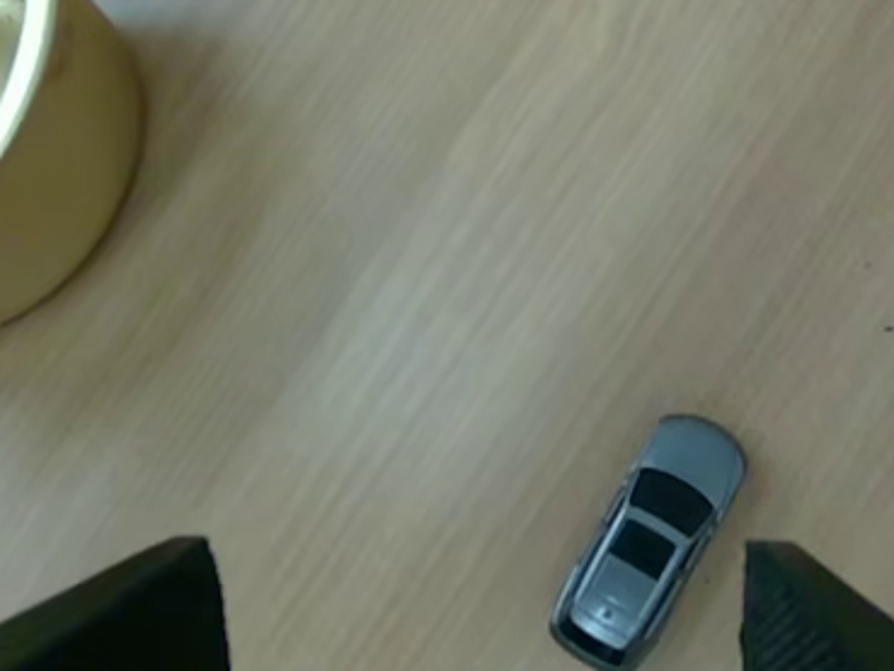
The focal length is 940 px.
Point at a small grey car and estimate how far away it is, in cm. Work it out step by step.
Location: (665, 517)
Endpoints: (582, 659), (714, 425)
Size in pixels = sqrt((714 - 582)**2 + (659 - 425)**2) = 269 px
Real size ~ 6.6 cm
Depth = focal length * real size / size in pixels = 940 * 6.6 / 269 = 23.1 cm
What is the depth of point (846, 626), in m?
0.089
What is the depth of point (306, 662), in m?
0.256
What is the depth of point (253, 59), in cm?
31.1
